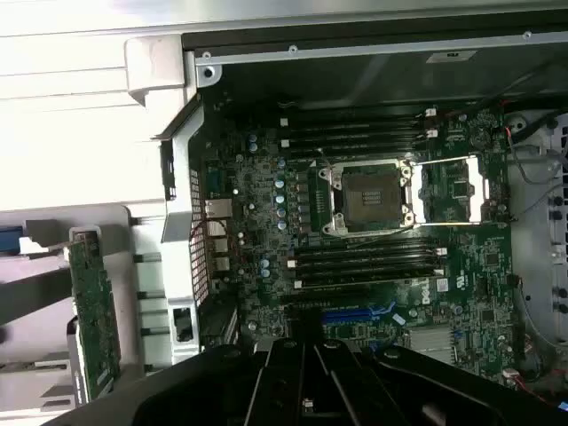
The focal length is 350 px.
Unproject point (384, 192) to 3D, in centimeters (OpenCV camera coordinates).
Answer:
(10.2, -2.5, 35.1)

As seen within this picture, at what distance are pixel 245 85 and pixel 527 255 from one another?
1.085 ft

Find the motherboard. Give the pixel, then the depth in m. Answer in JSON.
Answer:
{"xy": [267, 213], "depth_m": 0.352}

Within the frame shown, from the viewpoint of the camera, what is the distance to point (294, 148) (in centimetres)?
34.6

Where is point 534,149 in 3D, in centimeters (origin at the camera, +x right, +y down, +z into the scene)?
(26.6, -7.2, 36.6)

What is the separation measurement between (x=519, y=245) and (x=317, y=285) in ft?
0.71

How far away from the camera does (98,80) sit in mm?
363

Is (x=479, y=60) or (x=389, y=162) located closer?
(x=479, y=60)

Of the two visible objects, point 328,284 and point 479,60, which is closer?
point 479,60

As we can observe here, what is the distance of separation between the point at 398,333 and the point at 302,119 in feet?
0.78

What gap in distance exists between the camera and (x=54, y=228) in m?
0.36

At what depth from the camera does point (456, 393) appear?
8.3 centimetres

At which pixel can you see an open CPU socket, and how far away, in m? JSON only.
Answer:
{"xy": [368, 198], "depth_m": 0.351}

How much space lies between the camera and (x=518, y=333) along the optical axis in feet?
1.18

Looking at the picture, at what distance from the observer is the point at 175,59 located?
19.8 cm

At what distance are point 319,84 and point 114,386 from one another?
333mm

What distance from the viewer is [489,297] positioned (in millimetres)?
358

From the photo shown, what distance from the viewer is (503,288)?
1.176ft

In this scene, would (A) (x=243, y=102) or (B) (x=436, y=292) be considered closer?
(A) (x=243, y=102)

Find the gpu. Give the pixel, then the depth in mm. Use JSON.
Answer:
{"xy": [93, 312], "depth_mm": 309}
